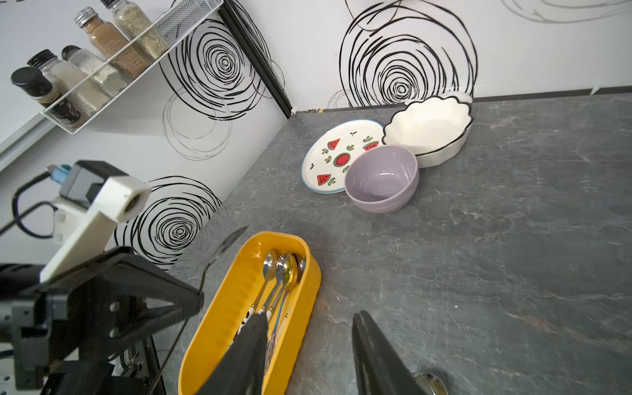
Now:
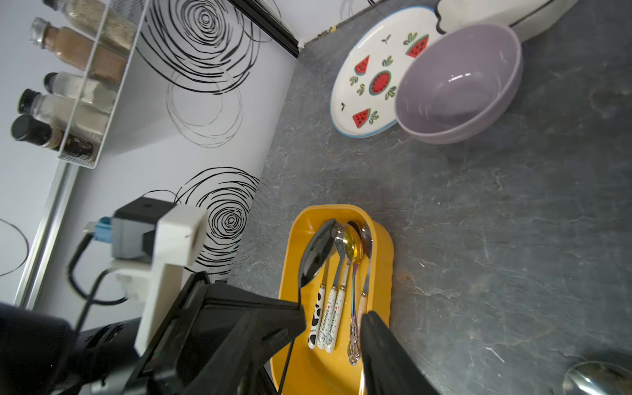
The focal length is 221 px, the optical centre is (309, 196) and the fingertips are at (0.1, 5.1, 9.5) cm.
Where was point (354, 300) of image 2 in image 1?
[278, 320]
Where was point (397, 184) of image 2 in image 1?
[335, 234]
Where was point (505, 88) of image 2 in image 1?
[404, 188]
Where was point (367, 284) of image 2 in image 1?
[291, 306]
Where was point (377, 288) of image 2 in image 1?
[297, 309]
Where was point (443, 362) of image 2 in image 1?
[334, 378]
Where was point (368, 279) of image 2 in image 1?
[293, 302]
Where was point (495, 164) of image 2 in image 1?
[398, 236]
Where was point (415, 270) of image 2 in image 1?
[332, 301]
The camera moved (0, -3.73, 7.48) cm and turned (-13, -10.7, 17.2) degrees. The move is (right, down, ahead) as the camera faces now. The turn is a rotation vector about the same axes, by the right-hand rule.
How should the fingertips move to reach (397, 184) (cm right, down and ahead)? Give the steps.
Match in image 1: (335, 234)
Lens distortion: small
Without the rotation = (335, 234) rotated by (13, 10.7, -17.2) degrees = (380, 169)
Shift in x = 380 - 397 = -17 px
Pixels from centre = 380 - 309 = 71 px
Depth = (focal length × move right - pixels from centre × move ahead) / shift = (221 × 0 - 71 × 7.48) / (-17) = (0 - 531.08) / (-17) = -531.08 / (-17) = 31.2 cm
Right of the camera = (x - centre x) × depth / focal length = (397 - 309) × 31.2 / 221 = 12.4 cm
Down from the camera = (y - centre y) × depth / focal length = (184 - 196) × 31.2 / 221 = -1.7 cm
From the fingertips = (right, down, depth) - fingertips = (12.4, -1.7, 31.2) - (0.1, 5.1, 9.5) = (12.3, -6.8, 21.7) cm
Is that point where the fingertips would close? no
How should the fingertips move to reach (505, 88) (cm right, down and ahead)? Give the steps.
Match in image 1: (404, 188)
Lens distortion: small
Without the rotation = (404, 188) rotated by (13, 10.7, -17.2) degrees = (448, 94)
Shift in x = 448 - 505 = -57 px
Pixels from centre = 448 - 309 = 139 px
Depth = (focal length × move right - pixels from centre × move ahead) / shift = (221 × 0 - 139 × 7.48) / (-57) = (0 - 1039.72) / (-57) = -1039.72 / (-57) = 18.2 cm
Right of the camera ≈ 16.2 cm
Down from the camera ≈ -8.3 cm
From the fingertips = (right, down, depth) - fingertips = (16.2, -8.3, 18.2) - (0.1, 5.1, 9.5) = (16.1, -13.4, 8.7) cm
Is that point where the fingertips would close? no
